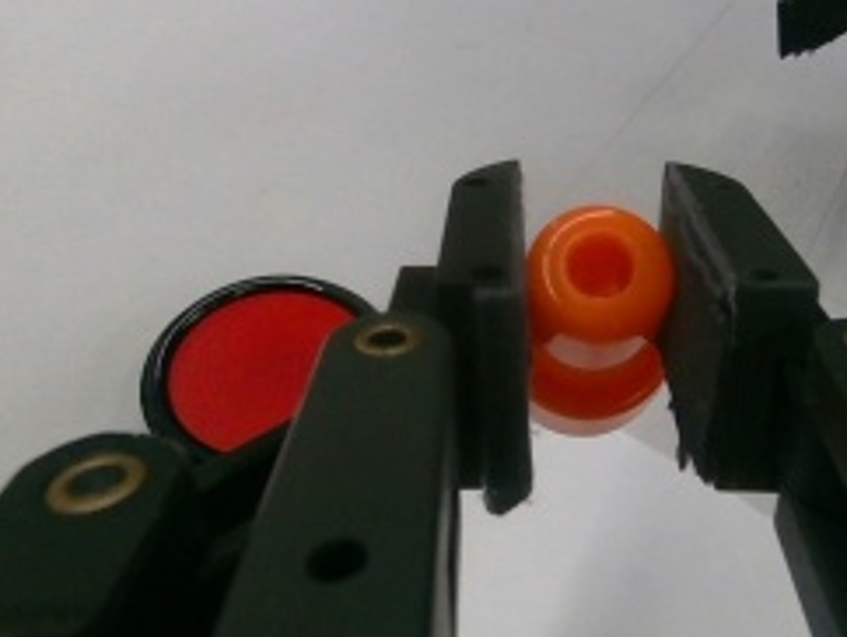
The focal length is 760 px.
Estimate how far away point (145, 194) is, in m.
0.259
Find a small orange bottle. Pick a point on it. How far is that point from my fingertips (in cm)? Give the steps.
Where the fingertips would meet: at (572, 268), depth: about 10.8 cm
Small orange bottle: at (596, 253), depth: about 10.5 cm
Ahead = object depth - fingertip depth = 10.5 - 10.8 = -0.3 cm
Right of the fingertips: about 0.3 cm
Down from the fingertips: about -0.2 cm
Distance = sqrt(ahead^2 + right^2 + down^2) = sqrt((-0.3)^2 + 0.3^2 + (-0.2)^2) = 0.5 cm
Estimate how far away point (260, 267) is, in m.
0.246
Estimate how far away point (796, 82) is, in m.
0.371
